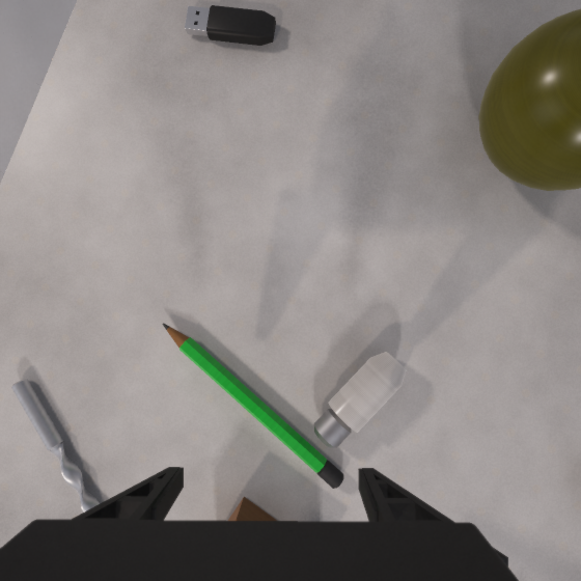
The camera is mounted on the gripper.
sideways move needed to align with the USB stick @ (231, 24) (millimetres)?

left: 23 mm

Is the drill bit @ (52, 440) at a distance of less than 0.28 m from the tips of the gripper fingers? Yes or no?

yes

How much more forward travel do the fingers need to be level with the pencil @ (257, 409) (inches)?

1.5 in

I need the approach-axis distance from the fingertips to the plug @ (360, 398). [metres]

0.027 m

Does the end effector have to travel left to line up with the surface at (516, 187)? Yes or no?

no

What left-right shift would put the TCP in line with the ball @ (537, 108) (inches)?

right: 3.8 in

